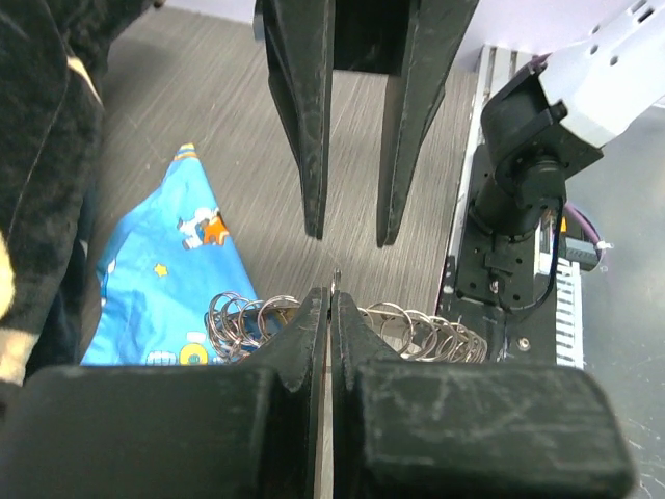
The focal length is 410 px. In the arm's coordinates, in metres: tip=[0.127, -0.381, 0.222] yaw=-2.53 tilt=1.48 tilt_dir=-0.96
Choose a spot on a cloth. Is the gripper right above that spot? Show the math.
Cloth: at (169, 259)
Going straight down, the gripper lands at: (321, 420)
Offset right in the image ≈ -0.138 m
Offset up in the image ≈ 0.126 m
Image right, in the arm's axes = (cos(yaw), sin(yaw)) = (cos(-2.53), sin(-2.53)) = (-0.819, -0.574)
Image up, in the arm's axes = (-sin(yaw), cos(yaw)) = (0.574, -0.819)
Move = offset right × image right + offset up × image up = -0.138 × (-0.819, -0.574) + 0.126 × (0.574, -0.819) = (0.185, -0.024) m
Target = tip + move = (0.127, -0.381) + (0.185, -0.024) = (0.312, -0.405) m
Length of the move = √(0.185² + (-0.024)²) = 0.187 m
Lined up (within 0.02 m)? 0.187 ≥ 0.02, so no
